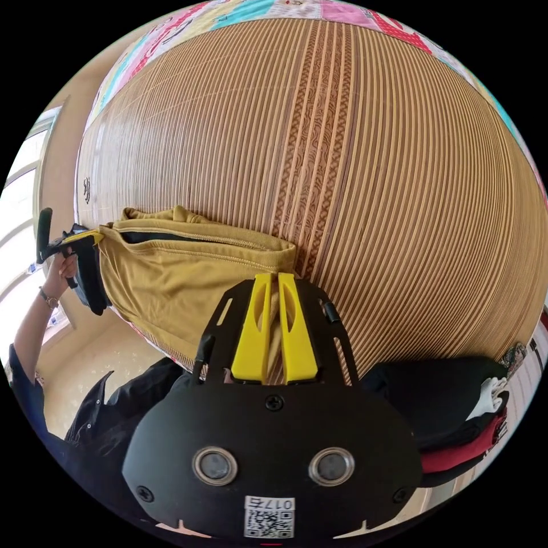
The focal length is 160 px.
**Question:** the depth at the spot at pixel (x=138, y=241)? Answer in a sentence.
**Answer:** It's roughly 23.2 cm from the lens.

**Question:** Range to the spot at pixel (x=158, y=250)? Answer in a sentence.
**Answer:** It's about 22.8 cm away.

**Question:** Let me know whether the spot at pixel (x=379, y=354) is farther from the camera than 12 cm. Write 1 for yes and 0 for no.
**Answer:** 1

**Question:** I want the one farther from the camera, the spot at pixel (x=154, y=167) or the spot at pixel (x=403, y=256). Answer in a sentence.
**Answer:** The spot at pixel (x=154, y=167) is the more distant one.

